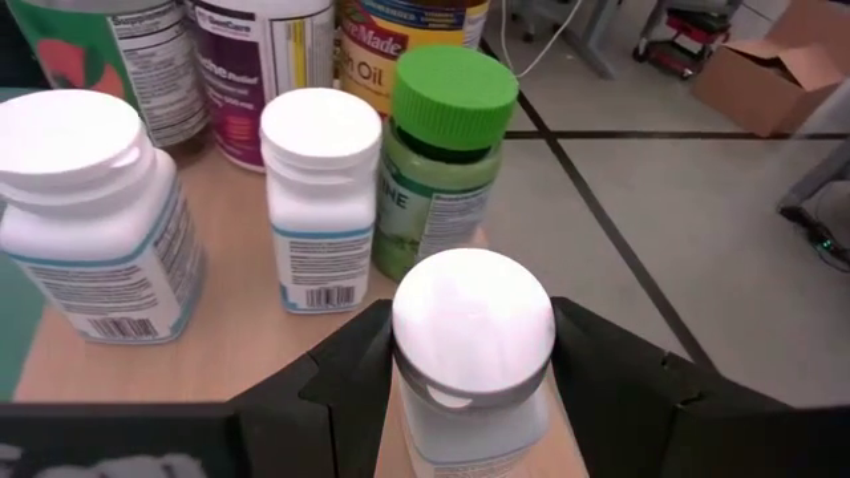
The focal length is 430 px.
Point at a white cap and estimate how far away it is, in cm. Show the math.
Pixel: (473, 316)
Endpoints: (392, 320), (553, 320)
Span in pixels = 553 − 392 = 161 px
Actual span ≈ 3.6 cm
Depth = focal length × actual span / span in pixels = 430 × 3.6 / 161 = 9.6 cm
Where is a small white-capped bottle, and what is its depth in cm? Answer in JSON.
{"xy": [320, 124], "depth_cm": 13.9}
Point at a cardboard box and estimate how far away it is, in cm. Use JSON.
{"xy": [768, 79], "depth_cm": 243.3}
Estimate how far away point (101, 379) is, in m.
0.154
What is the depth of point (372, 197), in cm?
15.0
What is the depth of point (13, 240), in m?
0.115
